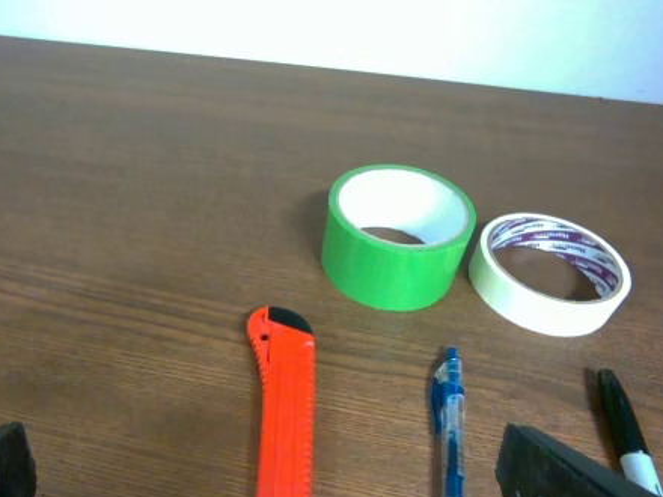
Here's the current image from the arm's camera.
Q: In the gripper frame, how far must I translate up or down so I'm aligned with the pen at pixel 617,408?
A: 3.9 inches down
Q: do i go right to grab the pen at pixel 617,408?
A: yes
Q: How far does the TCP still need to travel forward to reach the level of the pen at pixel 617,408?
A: 5.0 inches
